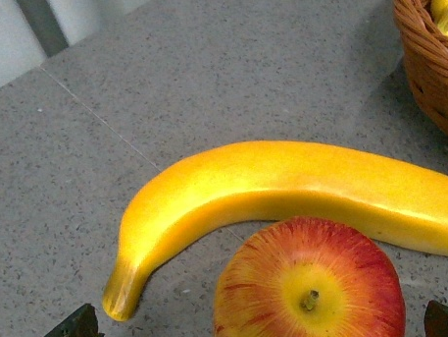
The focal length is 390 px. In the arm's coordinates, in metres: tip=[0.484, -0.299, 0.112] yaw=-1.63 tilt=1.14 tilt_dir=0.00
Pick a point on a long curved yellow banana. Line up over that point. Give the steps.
Long curved yellow banana: at (404, 204)
Where the gripper would land: (253, 335)
Error right in the picture ≈ 0.070 m
Error up in the picture ≈ 0.068 m
Picture right, in the arm's axes = (cos(yaw), sin(yaw)) = (cos(-1.63), sin(-1.63)) = (-0.059, -0.998)
Picture up, in the arm's axes = (-sin(yaw), cos(yaw)) = (0.998, -0.059)
Move = error right × picture right + error up × picture up = 0.070 × (-0.059, -0.998) + 0.068 × (0.998, -0.059) = (0.064, -0.074) m
Goal = tip + move = (0.484, -0.299) + (0.064, -0.074) = (0.548, -0.373) m
Length of the move = √(0.064² + (-0.074)²) = 0.098 m
Lined up before the move (within 0.02 m)? 0.098 ≥ 0.02, so no
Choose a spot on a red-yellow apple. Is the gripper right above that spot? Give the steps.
Red-yellow apple: at (310, 304)
Where the gripper would land: (253, 335)
Error right in the picture ≈ 0.018 m
Error up in the picture ≈ 0.011 m
Picture right, in the arm's axes = (cos(yaw), sin(yaw)) = (cos(-1.63), sin(-1.63)) = (-0.059, -0.998)
Picture up, in the arm's axes = (-sin(yaw), cos(yaw)) = (0.998, -0.059)
Move = error right × picture right + error up × picture up = 0.018 × (-0.059, -0.998) + 0.011 × (0.998, -0.059) = (0.010, -0.019) m
Goal = tip + move = (0.484, -0.299) + (0.010, -0.019) = (0.494, -0.318) m
Length of the move = √(0.010² + (-0.019)²) = 0.021 m
Lined up (within 0.02 m)? 0.021 ≥ 0.02, so no
